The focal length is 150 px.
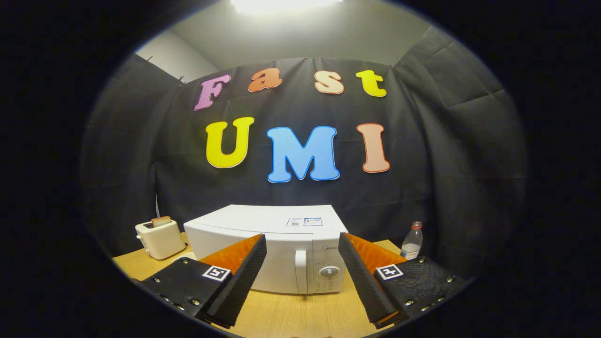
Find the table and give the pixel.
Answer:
(291, 314)

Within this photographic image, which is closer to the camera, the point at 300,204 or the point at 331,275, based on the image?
the point at 331,275

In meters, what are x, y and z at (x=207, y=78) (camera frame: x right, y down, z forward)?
(-0.757, -0.860, 0.766)

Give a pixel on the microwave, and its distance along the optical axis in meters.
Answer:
(277,244), 0.259 meters

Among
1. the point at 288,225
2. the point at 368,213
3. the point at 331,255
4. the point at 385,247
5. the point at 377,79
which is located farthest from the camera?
the point at 377,79

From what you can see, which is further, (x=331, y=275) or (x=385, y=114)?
(x=385, y=114)

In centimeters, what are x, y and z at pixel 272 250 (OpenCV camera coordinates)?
(-6.4, 16.9, 26.0)

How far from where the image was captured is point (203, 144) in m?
0.723

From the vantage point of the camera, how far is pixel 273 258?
0.261 meters

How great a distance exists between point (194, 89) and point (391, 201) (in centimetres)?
155.7

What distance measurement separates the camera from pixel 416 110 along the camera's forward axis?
0.651m

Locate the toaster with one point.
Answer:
(159,239)

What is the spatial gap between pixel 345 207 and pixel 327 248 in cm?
46.9

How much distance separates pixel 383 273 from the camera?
0.065m

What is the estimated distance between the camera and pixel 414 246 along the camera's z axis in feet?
0.924

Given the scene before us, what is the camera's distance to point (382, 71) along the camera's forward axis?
0.771 meters

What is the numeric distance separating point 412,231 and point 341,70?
1.090 meters

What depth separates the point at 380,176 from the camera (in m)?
0.705

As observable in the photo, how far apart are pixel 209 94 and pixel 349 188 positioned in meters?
1.121

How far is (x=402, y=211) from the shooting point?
0.667 metres
